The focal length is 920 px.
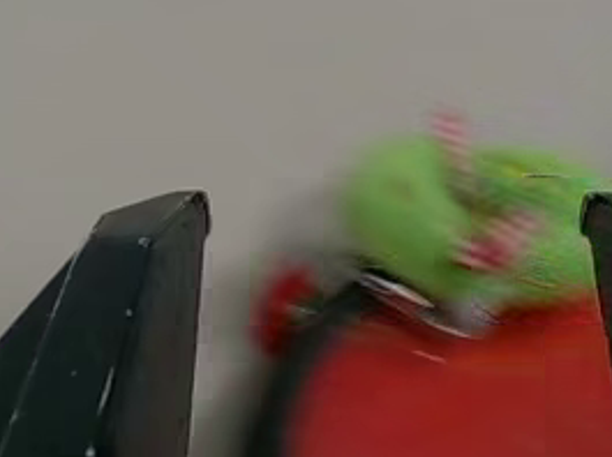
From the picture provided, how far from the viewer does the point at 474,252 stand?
0.234 m

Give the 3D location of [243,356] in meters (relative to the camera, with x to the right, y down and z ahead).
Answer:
(-0.016, 0.032, 0.236)

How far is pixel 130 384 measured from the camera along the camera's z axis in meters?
0.068

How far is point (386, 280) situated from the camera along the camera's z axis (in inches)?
9.66

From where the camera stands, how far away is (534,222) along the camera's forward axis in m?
0.240

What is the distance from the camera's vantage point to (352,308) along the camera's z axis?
0.240 meters

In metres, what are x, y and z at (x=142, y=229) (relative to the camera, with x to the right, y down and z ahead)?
(-0.015, 0.000, 0.082)

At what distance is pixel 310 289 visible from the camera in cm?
25.6

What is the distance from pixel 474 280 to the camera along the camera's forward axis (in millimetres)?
234

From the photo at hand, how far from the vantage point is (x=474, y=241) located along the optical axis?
0.235 m

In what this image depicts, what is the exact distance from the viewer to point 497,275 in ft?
0.766
